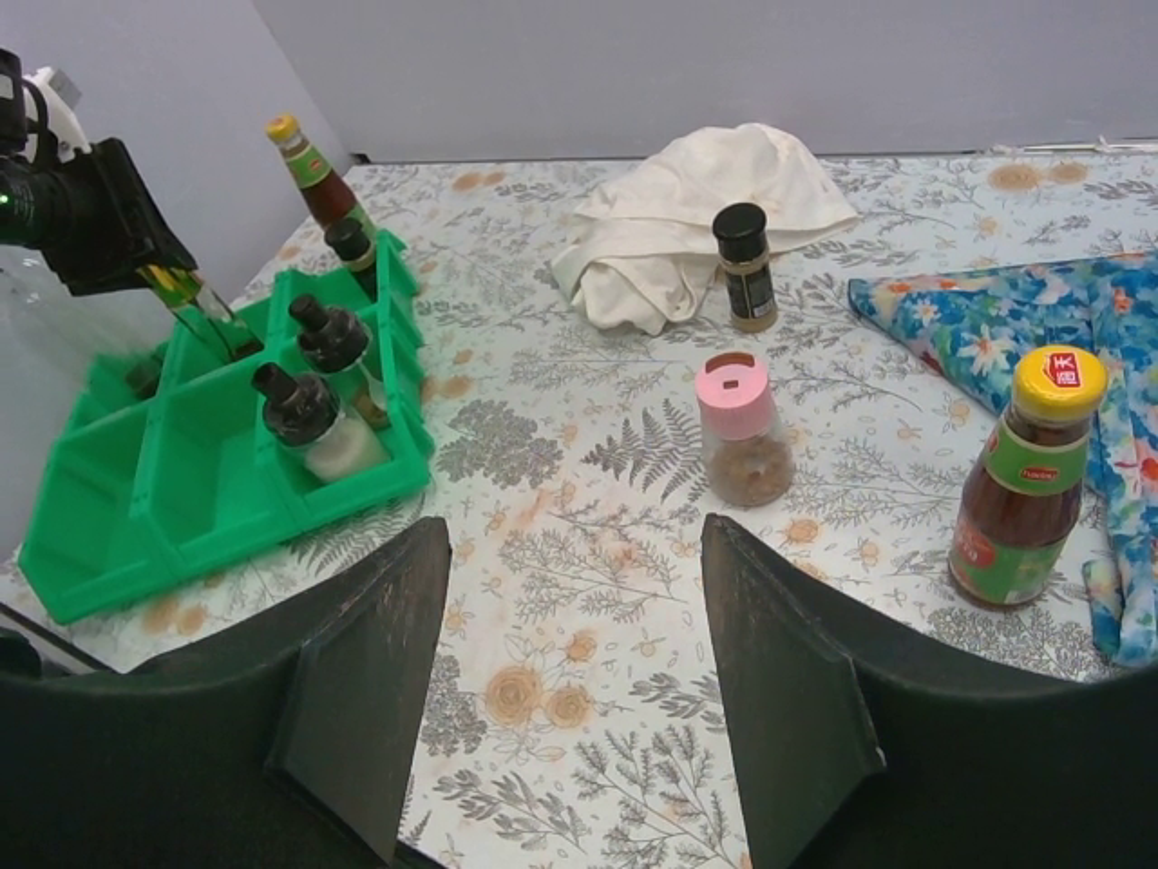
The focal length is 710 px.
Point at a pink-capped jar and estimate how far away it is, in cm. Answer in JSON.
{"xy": [746, 439], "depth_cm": 45.7}
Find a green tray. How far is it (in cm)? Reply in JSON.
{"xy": [170, 487], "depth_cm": 63.9}
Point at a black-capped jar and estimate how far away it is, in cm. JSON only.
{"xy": [737, 227], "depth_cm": 53.5}
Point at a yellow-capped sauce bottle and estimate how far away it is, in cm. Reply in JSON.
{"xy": [1023, 487], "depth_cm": 32.7}
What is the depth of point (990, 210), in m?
0.61
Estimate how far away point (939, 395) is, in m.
0.52
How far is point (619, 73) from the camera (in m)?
0.78
